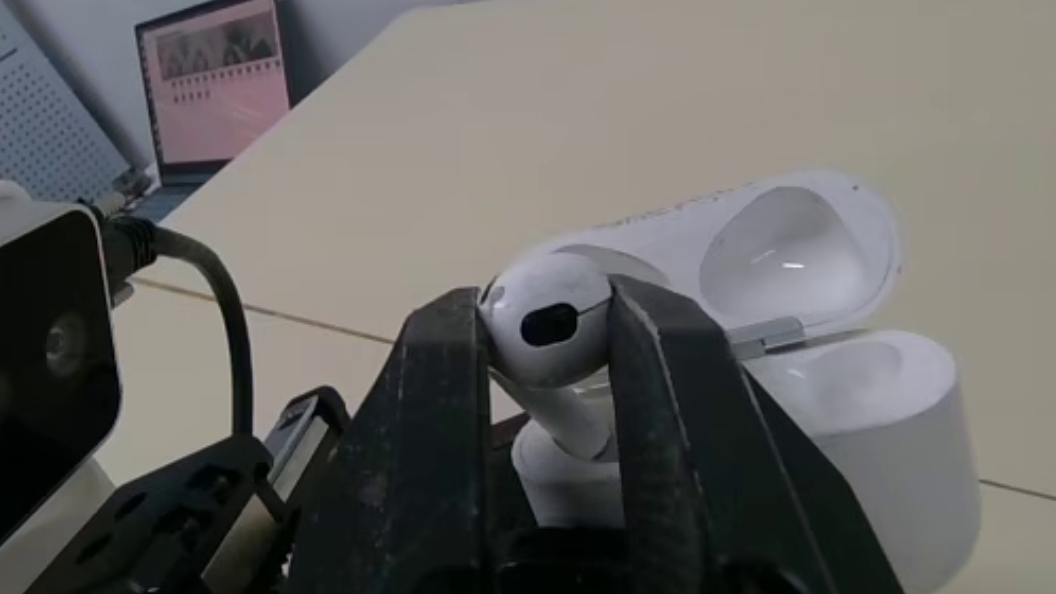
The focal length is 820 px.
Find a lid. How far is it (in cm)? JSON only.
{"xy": [775, 255], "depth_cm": 11.1}
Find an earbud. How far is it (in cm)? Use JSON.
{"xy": [543, 310], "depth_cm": 9.3}
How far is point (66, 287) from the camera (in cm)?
12.4
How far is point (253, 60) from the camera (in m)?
0.95
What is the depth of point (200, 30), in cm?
98.1
